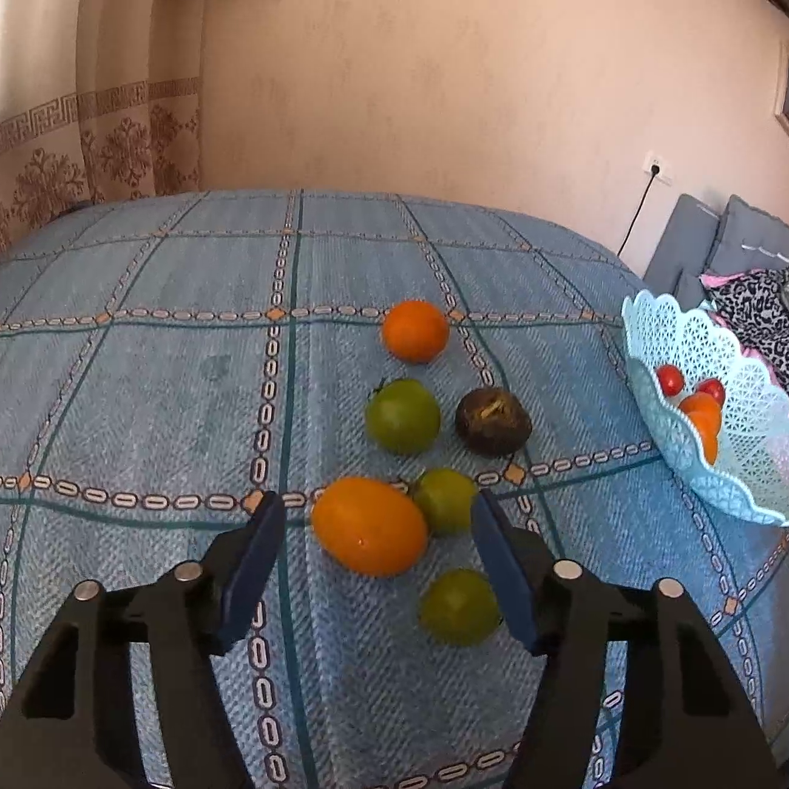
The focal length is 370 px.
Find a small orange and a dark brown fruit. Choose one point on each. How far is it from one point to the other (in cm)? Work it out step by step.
Small orange: pixel (413, 329), depth ≈ 20.6 cm
Dark brown fruit: pixel (494, 425), depth ≈ 17.5 cm
Difference across the image ≈ 6.4 cm
Depth difference = 20.6 - 17.5 = 3.1 cm
Distance = √(difference across the image² + depth difference²) = √(6.4² + 3.1²) = 7.1 cm
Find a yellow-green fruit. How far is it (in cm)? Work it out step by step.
Pixel: (443, 494)
Edges: (434, 535), (448, 468)
Span in the image = √((448 - 434)² + (535 - 468)²) = 68 px
True span ≈ 2.8 cm
Depth = focal length · true span / span in the image = 370 · 2.8 / 68 = 15.2 cm
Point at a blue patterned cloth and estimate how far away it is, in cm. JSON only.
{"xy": [161, 360], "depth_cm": 19.0}
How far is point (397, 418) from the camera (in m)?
0.16
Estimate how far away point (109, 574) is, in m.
0.11
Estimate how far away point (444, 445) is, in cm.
18.7
